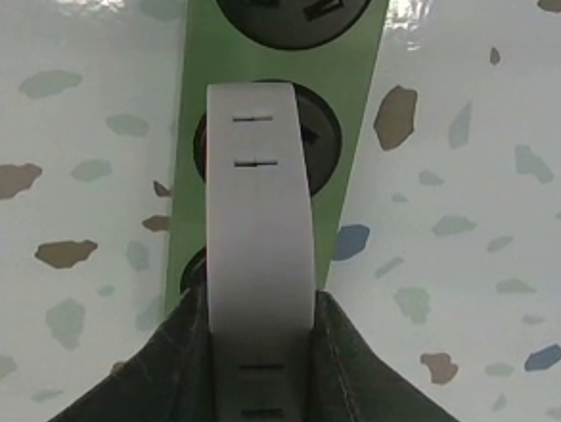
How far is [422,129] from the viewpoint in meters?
0.224

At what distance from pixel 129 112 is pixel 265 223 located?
106mm

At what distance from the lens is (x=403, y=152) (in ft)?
0.748

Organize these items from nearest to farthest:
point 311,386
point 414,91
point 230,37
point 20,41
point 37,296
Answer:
point 311,386 < point 230,37 < point 20,41 < point 414,91 < point 37,296

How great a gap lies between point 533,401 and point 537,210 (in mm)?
95

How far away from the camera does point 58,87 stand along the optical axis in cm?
20.4

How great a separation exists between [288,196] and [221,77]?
0.220 ft

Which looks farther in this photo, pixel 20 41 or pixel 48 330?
pixel 48 330

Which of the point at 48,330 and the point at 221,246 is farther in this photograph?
the point at 48,330

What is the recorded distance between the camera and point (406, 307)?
264mm

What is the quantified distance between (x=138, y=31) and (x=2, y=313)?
0.108 m

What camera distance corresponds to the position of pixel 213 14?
16.9 cm

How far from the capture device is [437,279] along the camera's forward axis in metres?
0.258

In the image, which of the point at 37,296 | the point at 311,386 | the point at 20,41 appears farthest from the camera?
the point at 37,296

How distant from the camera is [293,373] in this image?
100 mm

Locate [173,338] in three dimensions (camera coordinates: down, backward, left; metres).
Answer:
(0.019, -0.115, 0.016)

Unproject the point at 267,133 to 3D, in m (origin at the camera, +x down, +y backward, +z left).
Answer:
(-0.014, -0.134, 0.002)

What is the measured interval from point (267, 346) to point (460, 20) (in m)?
0.127

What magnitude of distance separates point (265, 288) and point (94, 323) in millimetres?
151

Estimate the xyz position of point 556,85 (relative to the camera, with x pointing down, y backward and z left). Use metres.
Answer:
(-0.037, -0.221, -0.081)

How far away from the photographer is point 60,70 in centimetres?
20.1

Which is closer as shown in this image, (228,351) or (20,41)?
(228,351)

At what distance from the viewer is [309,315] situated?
0.381 ft
